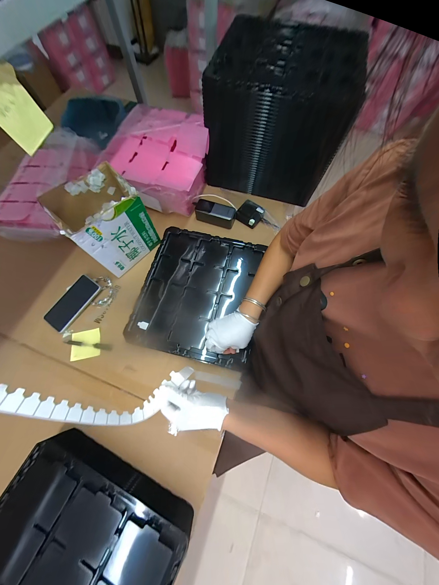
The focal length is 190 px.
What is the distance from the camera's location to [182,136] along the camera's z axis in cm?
59.1

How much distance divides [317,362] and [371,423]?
0.261 feet

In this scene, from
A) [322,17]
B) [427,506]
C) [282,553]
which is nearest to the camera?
[427,506]

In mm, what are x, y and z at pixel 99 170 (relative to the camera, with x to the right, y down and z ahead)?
(-310, -315, 494)

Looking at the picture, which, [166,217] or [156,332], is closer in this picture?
[156,332]

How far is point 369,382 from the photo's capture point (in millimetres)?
221

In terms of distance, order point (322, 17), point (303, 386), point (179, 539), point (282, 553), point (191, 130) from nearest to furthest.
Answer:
point (303, 386) → point (179, 539) → point (191, 130) → point (282, 553) → point (322, 17)

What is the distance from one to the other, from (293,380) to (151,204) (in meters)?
0.66

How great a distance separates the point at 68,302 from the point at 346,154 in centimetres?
88.1

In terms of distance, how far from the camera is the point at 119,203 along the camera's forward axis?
0.44 metres

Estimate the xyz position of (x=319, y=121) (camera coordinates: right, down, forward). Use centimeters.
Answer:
(26.4, -45.2, 50.4)

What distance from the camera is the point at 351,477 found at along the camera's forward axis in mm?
272

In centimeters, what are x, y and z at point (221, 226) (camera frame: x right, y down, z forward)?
(0.6, -23.1, 66.6)

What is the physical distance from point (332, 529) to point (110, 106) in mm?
2210

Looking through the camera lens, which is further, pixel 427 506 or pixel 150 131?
pixel 150 131

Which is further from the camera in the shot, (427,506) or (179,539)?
(179,539)

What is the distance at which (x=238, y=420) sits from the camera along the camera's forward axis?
345 mm

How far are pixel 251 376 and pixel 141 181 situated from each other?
63.4 cm

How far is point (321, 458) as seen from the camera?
0.32 m

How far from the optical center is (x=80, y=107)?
815 mm

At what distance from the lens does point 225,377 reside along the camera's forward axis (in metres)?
0.51

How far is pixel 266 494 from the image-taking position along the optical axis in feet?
3.44

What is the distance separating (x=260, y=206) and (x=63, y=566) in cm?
93.0
